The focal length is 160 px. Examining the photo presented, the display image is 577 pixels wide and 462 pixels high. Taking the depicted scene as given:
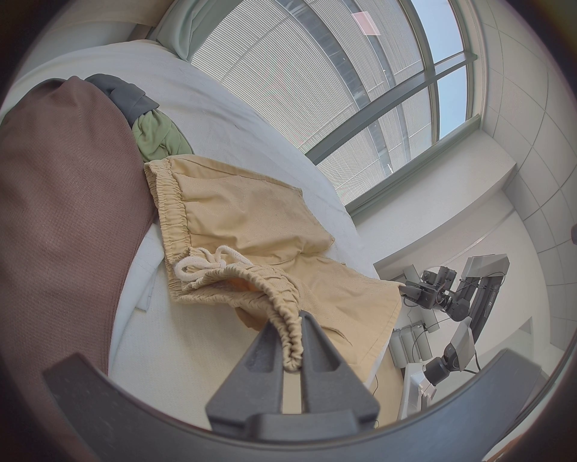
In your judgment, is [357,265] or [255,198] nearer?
[255,198]

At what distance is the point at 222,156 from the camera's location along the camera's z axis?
308 millimetres

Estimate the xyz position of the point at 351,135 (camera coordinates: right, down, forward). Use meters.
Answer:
(0.582, -0.883, 1.229)

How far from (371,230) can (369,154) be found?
979 mm

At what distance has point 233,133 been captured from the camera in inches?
15.96

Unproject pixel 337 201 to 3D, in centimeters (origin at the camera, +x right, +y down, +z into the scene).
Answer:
(39.9, -24.2, 121.7)

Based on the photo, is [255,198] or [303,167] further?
[303,167]

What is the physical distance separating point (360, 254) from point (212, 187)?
0.890 metres

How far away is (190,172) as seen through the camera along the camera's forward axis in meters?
0.195

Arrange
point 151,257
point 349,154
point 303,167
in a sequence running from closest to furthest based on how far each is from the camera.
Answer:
point 151,257 < point 303,167 < point 349,154

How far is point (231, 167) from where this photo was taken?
28.4cm

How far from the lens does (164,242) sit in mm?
132

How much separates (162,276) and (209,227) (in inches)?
2.95

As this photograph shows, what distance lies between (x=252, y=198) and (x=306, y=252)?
16.1 centimetres

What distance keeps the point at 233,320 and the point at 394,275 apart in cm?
266.6

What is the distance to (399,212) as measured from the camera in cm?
175.3

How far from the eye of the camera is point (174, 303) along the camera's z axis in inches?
4.96

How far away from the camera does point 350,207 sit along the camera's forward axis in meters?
2.050

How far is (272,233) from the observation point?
0.851 ft

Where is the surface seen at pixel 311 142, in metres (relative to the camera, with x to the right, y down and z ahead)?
(0.221, -0.855, 1.360)

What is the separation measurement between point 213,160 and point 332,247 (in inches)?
17.80

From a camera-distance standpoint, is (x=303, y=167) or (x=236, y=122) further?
(x=303, y=167)

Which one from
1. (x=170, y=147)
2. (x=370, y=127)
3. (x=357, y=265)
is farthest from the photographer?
(x=370, y=127)
